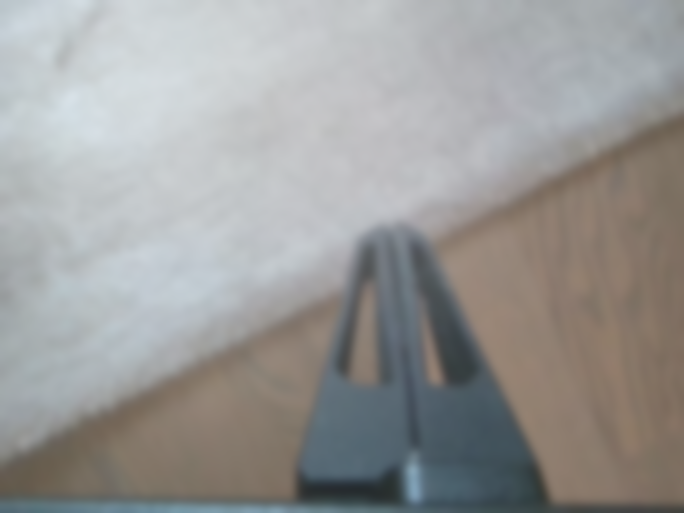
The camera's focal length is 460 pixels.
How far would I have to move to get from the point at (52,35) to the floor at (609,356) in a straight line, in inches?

20.0

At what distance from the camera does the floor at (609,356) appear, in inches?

15.7

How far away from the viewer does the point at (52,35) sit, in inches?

12.9

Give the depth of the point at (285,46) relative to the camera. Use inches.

13.6

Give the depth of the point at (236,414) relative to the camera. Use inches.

14.6

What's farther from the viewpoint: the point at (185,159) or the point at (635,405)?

point at (635,405)

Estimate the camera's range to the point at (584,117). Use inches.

14.8

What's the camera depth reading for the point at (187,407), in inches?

14.4

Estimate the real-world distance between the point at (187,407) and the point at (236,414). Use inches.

1.5

